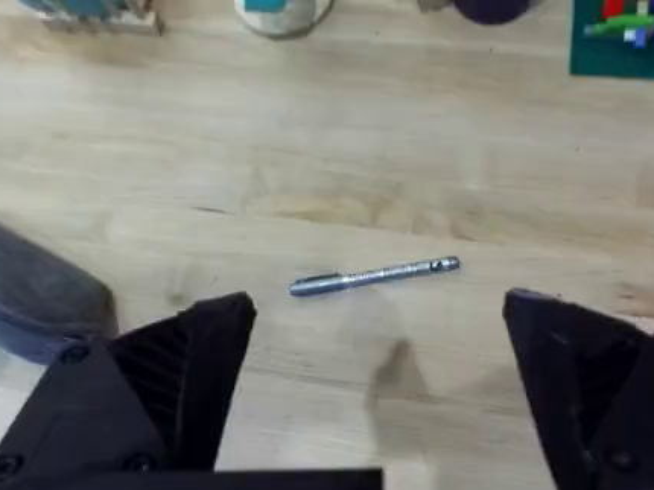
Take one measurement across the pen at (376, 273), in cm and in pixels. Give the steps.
True size ~ 14.2 cm
Endpoints: (289, 290), (458, 259)
Apparent size = sqrt((458 - 289)**2 + (290 - 259)**2) = 172 px
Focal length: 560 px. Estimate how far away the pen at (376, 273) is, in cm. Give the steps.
Distance from the camera = focal length * true size / apparent size = 560 * 14.2 / 172 = 46.2 cm
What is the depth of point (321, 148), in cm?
50.2
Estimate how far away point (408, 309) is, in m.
0.458
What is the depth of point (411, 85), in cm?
50.7
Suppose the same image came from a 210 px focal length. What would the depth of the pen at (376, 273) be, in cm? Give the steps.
Distance from the camera = focal length * true size / apparent size = 210 * 14.2 / 172 = 17.3 cm
